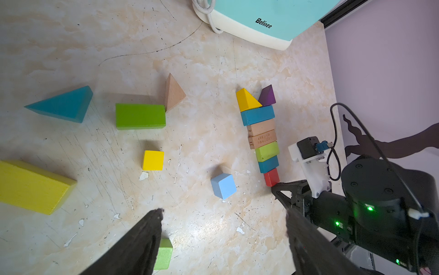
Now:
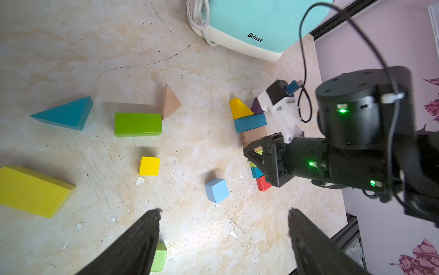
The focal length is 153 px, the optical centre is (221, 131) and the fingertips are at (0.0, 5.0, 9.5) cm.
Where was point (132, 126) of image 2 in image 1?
[134, 119]
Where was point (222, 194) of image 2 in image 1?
[229, 190]
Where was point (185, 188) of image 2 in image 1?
[191, 183]
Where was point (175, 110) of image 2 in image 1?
[179, 101]
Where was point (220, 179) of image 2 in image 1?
[227, 174]
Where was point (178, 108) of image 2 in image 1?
[183, 100]
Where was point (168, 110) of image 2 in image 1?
[172, 101]
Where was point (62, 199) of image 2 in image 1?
[62, 195]
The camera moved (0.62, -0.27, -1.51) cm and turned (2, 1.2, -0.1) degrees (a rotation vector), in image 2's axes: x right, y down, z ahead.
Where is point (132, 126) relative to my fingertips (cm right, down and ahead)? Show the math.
Same point in image 1: (134, 119)
Lens distortion: small
With the camera's turn undone = (134, 119) rotated by (-2, -1.2, 0.1) degrees = (130, 124)
Shift in x = 130 - 132 = -2 px, too small to triangulate
Depth ≈ 21.5 cm
Right of the camera = (x - centre x) · depth / focal length = (132 - 221) · 21.5 / 153 = -12.5 cm
Down from the camera = (y - centre y) · depth / focal length = (126 - 131) · 21.5 / 153 = -0.7 cm
Offset = (right, down, depth) - fingertips = (-12.5, -0.7, 21.5) - (0.0, 5.0, 9.5) = (-12.5, -5.7, 12.0) cm
Between the fingers? no
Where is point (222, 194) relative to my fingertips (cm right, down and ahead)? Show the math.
Same point in image 1: (229, 190)
Lens distortion: small
With the camera's turn undone = (229, 190) rotated by (-2, -1.2, 0.1) degrees = (226, 196)
Shift in x = 226 - 222 = 4 px, too small to triangulate
Depth ≈ 27.3 cm
Right of the camera ≈ 0.2 cm
Down from the camera ≈ 10.5 cm
Offset = (right, down, depth) - fingertips = (0.2, 10.5, 27.3) - (0.0, 5.0, 9.5) = (0.2, 5.5, 17.8) cm
Between the fingers? no
